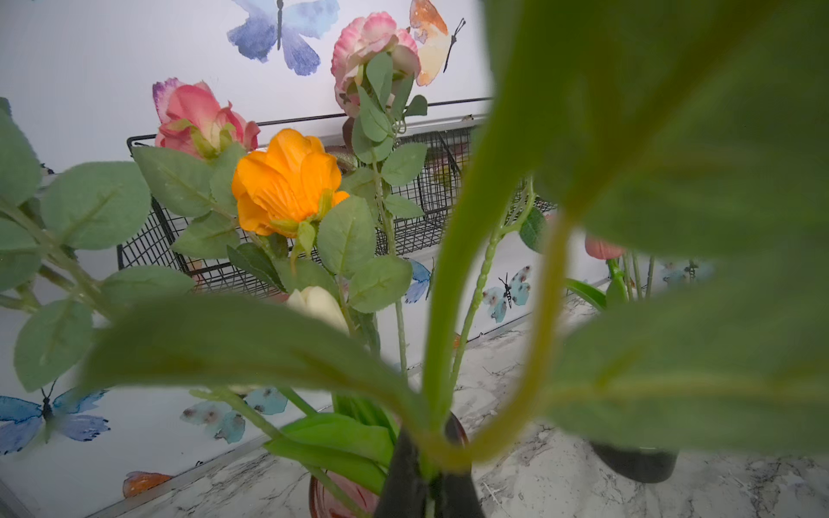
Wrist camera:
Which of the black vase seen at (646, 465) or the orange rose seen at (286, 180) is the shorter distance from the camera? orange rose
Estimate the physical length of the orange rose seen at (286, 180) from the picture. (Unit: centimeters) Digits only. 7.1
